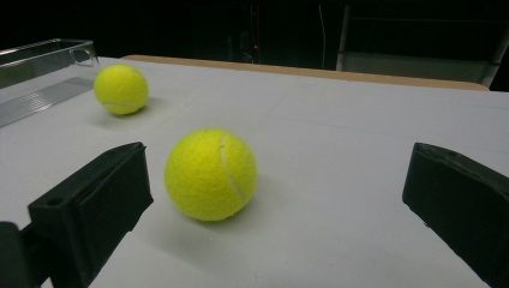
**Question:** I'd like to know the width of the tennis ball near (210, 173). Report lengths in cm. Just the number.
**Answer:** 6.1

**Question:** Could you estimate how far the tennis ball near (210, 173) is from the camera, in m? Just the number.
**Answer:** 0.161

